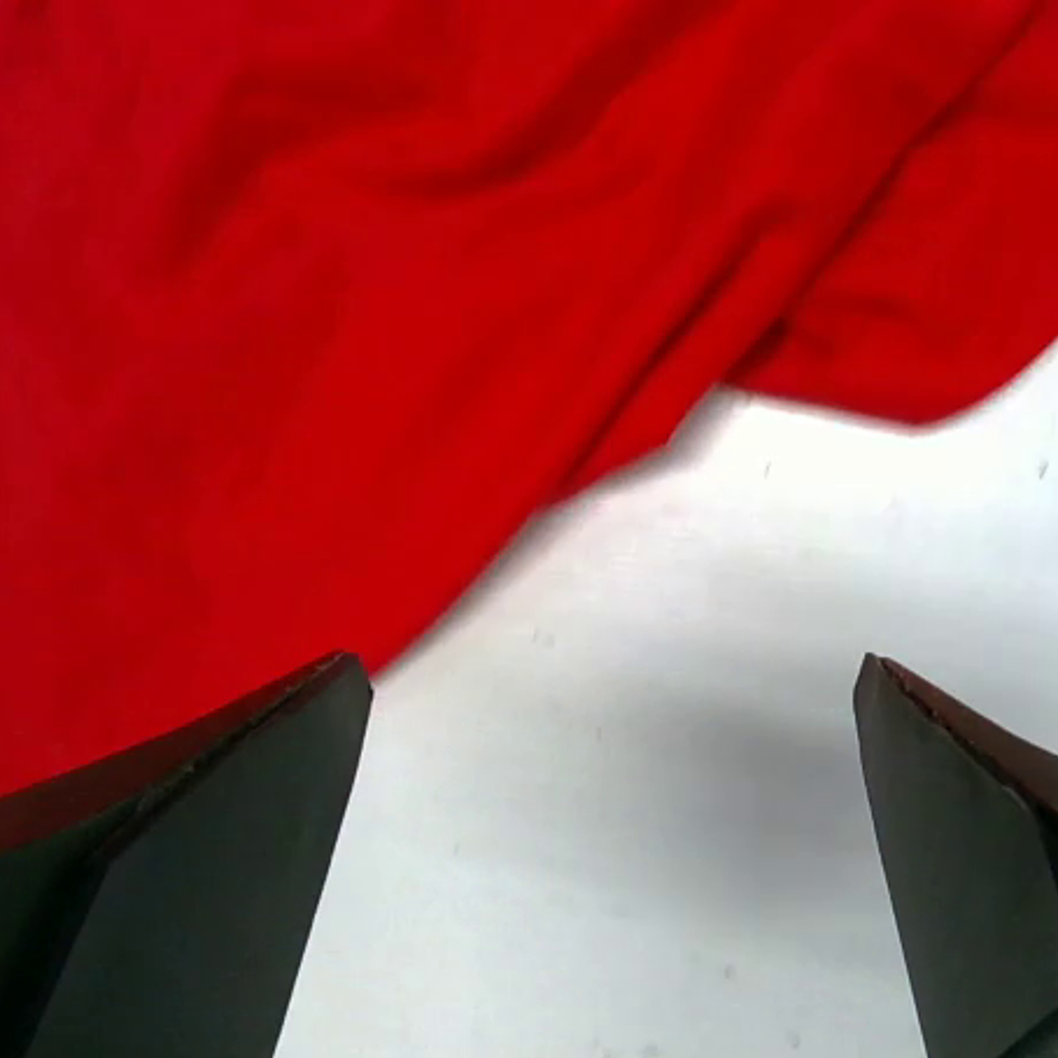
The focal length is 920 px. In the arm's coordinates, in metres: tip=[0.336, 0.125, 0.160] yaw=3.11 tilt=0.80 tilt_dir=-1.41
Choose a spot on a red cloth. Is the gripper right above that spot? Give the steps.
Red cloth: at (292, 290)
Spot straight below the gripper: (716, 579)
Error right in the image: about -0.141 m
Error up in the image: about 0.093 m
Image right, in the arm's axes = (cos(yaw), sin(yaw)) = (cos(3.11), sin(3.11)) = (-1.000, 0.032)
Image up, in the arm's axes = (-sin(yaw), cos(yaw)) = (-0.032, -1.000)
Move = error right * image right + error up * image up = -0.141 * (-1.000, 0.032) + 0.093 * (-0.032, -1.000) = (0.138, -0.098) m
Target = tip + move = (0.336, 0.125) + (0.138, -0.098) = (0.474, 0.027) m
Distance to move = sqrt(0.138^2 + (-0.098)^2) = 0.169 m
Lined up (within 0.02 m)? 0.169 >= 0.02, so no
